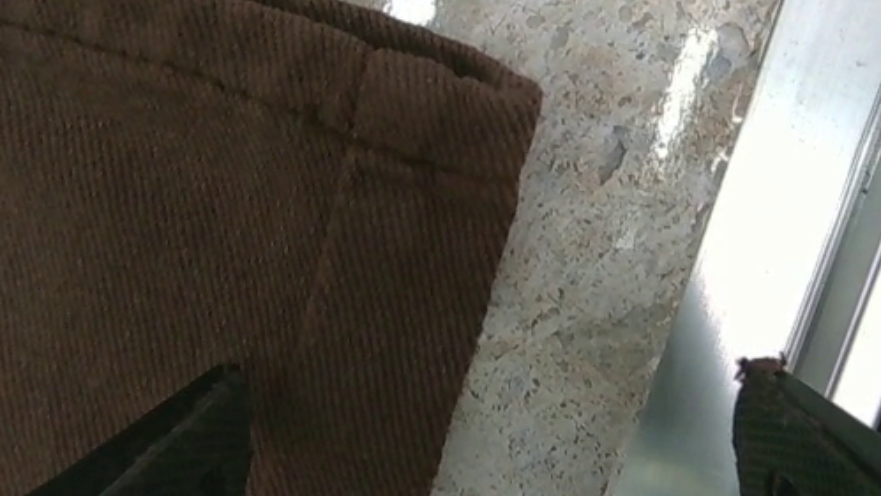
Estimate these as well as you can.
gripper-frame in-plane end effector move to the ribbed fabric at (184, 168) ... left: 4.4 cm; up: 2.7 cm
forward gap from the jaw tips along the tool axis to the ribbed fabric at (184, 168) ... 1.7 cm
